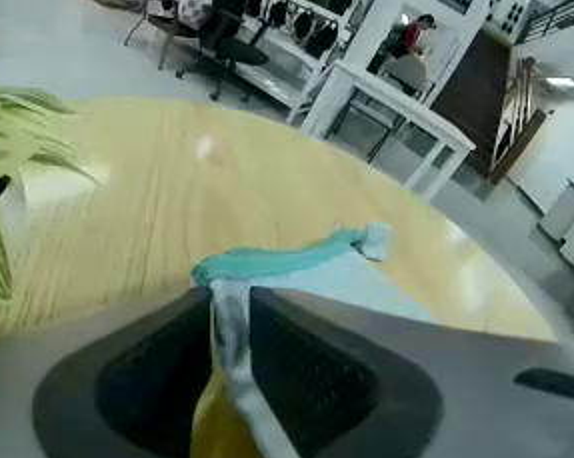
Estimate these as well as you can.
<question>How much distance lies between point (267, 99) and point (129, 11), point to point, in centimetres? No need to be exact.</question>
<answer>244 centimetres</answer>
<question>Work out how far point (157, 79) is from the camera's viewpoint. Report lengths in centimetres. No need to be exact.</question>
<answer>192 centimetres</answer>
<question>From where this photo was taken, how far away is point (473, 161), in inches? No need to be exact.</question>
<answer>173 inches</answer>
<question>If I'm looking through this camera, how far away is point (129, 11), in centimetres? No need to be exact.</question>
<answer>291 centimetres</answer>
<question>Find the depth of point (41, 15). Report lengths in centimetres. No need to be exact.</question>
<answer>173 centimetres</answer>
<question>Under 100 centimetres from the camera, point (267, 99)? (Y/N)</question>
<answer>N</answer>
